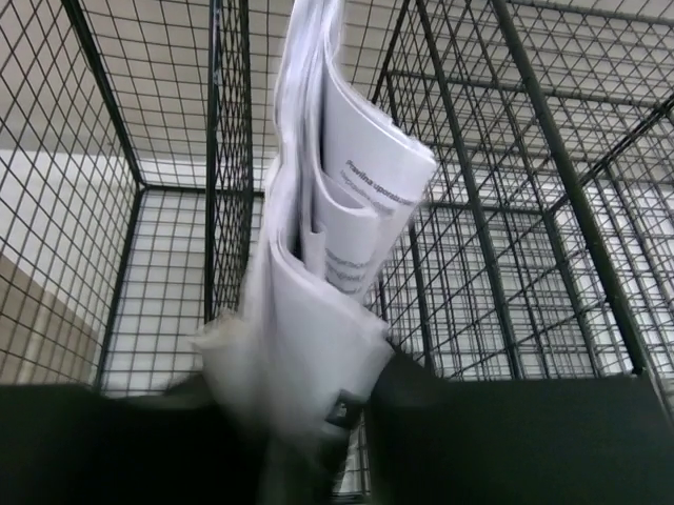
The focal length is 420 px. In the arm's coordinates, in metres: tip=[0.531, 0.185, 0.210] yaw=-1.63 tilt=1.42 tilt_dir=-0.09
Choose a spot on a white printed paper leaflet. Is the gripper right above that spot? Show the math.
White printed paper leaflet: at (305, 288)
Where the gripper would land: (324, 309)
Gap right in the image ≈ -0.012 m
Gap up in the image ≈ -0.025 m, after correcting for the viewing angle (in raw pixels, the point is above the landing spot)
Image right, in the arm's axes = (cos(yaw), sin(yaw)) = (cos(-1.63), sin(-1.63)) = (-0.059, -0.998)
Image up, in the arm's axes = (-sin(yaw), cos(yaw)) = (0.998, -0.059)
Move = gap right × image right + gap up × image up = -0.012 × (-0.059, -0.998) + (-0.025) × (0.998, -0.059) = (-0.024, 0.013) m
Target = tip + move = (0.531, 0.185) + (-0.024, 0.013) = (0.507, 0.198) m
Length of the move = √((-0.024)² + 0.013²) = 0.027 m
Lined up (within 0.02 m)? 0.027 ≥ 0.02, so no
